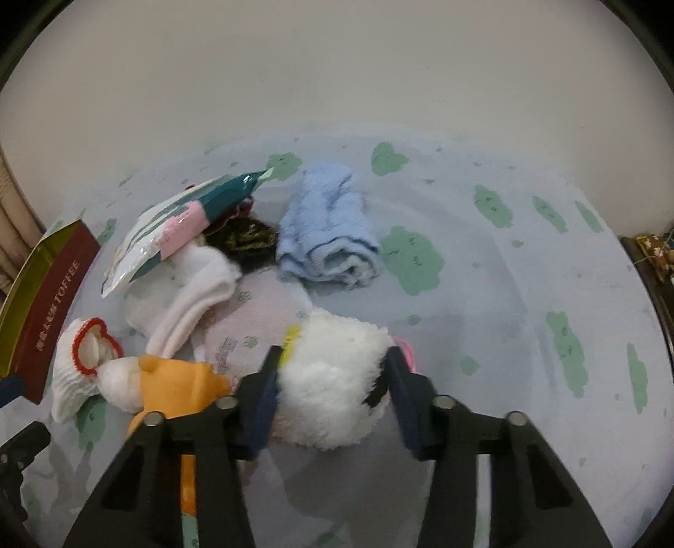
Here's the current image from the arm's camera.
[request] Estimate the camera's range to point [328, 423]. Reply in plain English.
[reply] Roughly 0.09 m from the viewpoint.
[request] the depth at point [243, 123]? Reply in plain English.
[reply] It's 0.31 m away.
[request] From the camera's point of view, is point [298, 467] or point [144, 135] farther away? Reply in plain English.
[reply] Looks like point [144, 135].
[request] Does point [333, 406] or point [359, 339] sit farther from the camera? Reply in plain English.
[reply] That's point [359, 339].
[request] What depth would a depth sensor at the camera report for point [399, 146]? Reply in plain English.
[reply] I'd estimate 0.29 m.
[request] Determine the distance from point [243, 123] to point [399, 146]. Reply in plain English.
[reply] roughly 0.23 m
